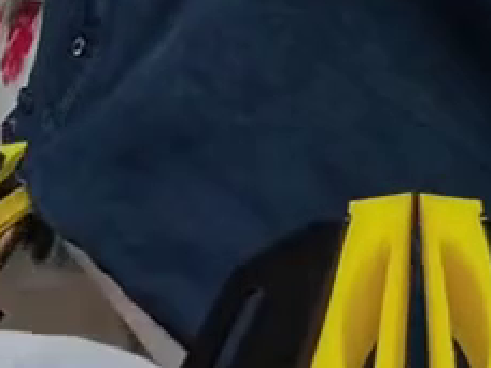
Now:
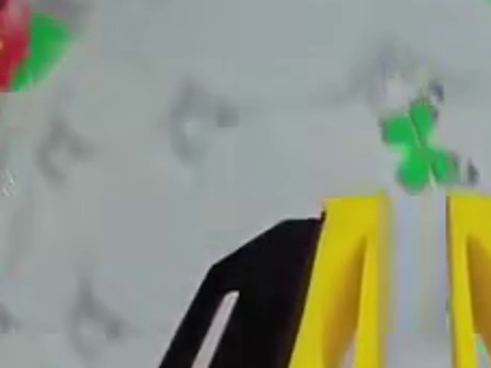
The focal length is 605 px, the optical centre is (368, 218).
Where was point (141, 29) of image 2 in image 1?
out of view
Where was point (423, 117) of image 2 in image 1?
out of view
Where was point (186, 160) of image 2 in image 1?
out of view
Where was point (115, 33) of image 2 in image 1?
out of view
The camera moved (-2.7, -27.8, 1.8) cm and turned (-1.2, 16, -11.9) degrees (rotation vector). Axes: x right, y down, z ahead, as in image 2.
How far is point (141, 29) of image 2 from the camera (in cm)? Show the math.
Same point in image 1: out of view, so can't triangulate
Estimated depth ≈ 36.0 cm
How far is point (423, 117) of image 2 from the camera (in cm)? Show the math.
Same point in image 1: out of view, so can't triangulate
Estimated depth ≈ 27.3 cm
